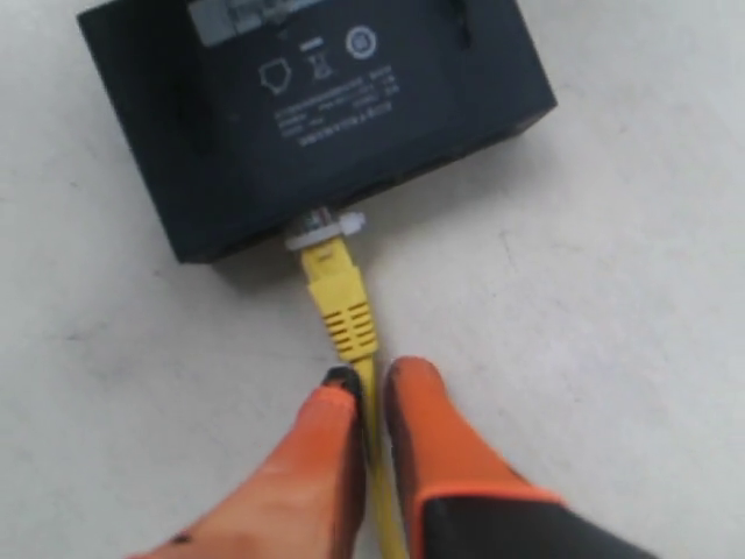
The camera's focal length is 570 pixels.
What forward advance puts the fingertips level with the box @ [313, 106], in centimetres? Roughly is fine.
1
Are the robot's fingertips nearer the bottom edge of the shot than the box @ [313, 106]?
yes
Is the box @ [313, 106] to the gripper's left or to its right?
left
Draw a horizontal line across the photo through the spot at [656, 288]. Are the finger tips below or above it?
below
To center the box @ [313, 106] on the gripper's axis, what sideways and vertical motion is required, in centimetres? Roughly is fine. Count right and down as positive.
-1, -6
